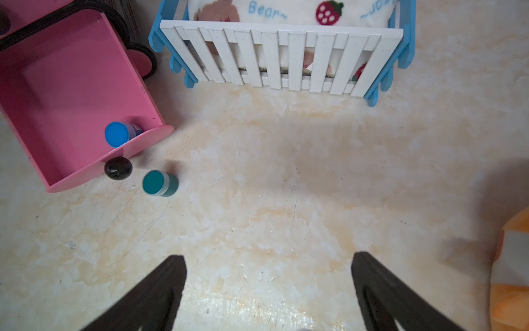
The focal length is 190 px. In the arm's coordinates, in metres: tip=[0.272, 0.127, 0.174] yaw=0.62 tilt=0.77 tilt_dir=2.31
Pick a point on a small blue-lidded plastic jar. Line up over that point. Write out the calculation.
Small blue-lidded plastic jar: pixel (160, 183)
Where the gripper would land: (280, 241)
Error right in the picture ≈ -0.161 m
Error up in the picture ≈ 0.068 m
Picture right, in the arm's axes = (cos(yaw), sin(yaw)) = (cos(0.62), sin(0.62)) = (0.814, 0.581)
Picture up, in the arm's axes = (-sin(yaw), cos(yaw)) = (-0.581, 0.814)
Move = error right × picture right + error up × picture up = -0.161 × (0.814, 0.581) + 0.068 × (-0.581, 0.814) = (-0.171, -0.038) m
Target = tip + move = (0.272, 0.127) + (-0.171, -0.038) = (0.101, 0.089) m
Length of the move = √((-0.171)² + (-0.038)²) = 0.175 m
Lined up before the move (within 0.02 m)? 0.175 ≥ 0.02, so no
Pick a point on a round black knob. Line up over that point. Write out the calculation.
Round black knob: pixel (118, 166)
Where the gripper would land: (280, 241)
Error right in the picture ≈ -0.215 m
Error up in the picture ≈ 0.087 m
Picture right, in the arm's axes = (cos(yaw), sin(yaw)) = (cos(0.62), sin(0.62)) = (0.814, 0.581)
Picture up, in the arm's axes = (-sin(yaw), cos(yaw)) = (-0.581, 0.814)
Move = error right × picture right + error up × picture up = -0.215 × (0.814, 0.581) + 0.087 × (-0.581, 0.814) = (-0.226, -0.054) m
Target = tip + move = (0.272, 0.127) + (-0.226, -0.054) = (0.046, 0.073) m
Length of the move = √((-0.226)² + (-0.054)²) = 0.232 m
Lined up before the move (within 0.02 m)? 0.232 ≥ 0.02, so no
